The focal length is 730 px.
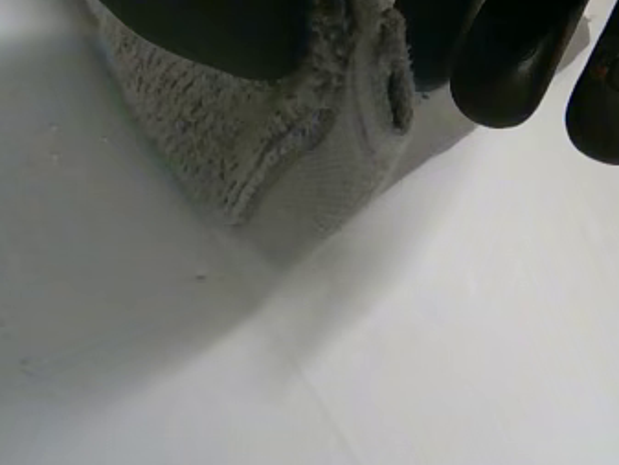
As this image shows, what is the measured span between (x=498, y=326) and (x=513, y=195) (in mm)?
63

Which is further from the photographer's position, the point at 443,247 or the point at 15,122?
the point at 443,247

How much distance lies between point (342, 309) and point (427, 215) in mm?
56

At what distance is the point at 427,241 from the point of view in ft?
0.781

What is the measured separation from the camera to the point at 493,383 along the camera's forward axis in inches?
9.14

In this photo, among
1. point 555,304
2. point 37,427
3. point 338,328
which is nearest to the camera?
point 37,427

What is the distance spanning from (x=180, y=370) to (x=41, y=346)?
0.099ft

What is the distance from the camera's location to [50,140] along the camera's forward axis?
16.6 cm

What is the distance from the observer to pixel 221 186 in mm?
183

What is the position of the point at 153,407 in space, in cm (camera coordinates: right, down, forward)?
(-3.2, 3.6, 15.9)

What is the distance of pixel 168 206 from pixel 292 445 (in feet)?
0.209

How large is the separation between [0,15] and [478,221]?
16.8 cm

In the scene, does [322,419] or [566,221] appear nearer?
[322,419]

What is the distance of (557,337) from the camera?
10.45 inches

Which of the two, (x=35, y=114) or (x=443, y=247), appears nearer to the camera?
(x=35, y=114)

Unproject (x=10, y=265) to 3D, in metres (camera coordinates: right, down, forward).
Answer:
(-0.058, 0.006, 0.151)

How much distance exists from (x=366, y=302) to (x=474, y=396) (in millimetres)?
48

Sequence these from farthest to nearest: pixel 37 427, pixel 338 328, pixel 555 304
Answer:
pixel 555 304
pixel 338 328
pixel 37 427

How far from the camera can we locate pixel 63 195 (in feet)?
0.538

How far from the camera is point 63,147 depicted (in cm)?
16.8

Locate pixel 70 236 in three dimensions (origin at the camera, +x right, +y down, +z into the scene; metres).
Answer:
(-0.050, 0.000, 0.162)

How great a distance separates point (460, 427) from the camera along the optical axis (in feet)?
0.705

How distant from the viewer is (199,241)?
0.182m
